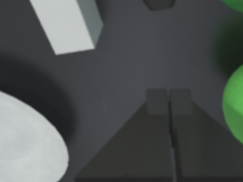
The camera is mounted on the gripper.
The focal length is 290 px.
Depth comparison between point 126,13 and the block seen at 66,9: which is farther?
Point 126,13 is further away.

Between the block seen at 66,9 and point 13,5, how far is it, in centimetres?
I'd say 5.8 centimeters.

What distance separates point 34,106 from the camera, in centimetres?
That's 26.5 centimeters.

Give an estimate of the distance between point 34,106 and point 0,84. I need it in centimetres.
Around 3.3 centimeters, point to point.

